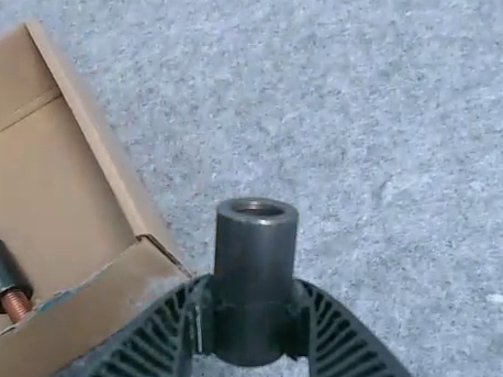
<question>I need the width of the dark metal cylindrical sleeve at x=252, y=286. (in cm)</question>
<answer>1.8 centimetres</answer>
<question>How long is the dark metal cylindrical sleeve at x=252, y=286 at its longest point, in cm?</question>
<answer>3.9 centimetres</answer>
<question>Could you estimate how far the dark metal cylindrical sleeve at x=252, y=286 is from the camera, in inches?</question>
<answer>4.3 inches</answer>
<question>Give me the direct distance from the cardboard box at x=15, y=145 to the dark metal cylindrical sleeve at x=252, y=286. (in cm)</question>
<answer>22.8 centimetres</answer>
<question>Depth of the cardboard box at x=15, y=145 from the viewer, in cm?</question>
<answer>28.1 centimetres</answer>
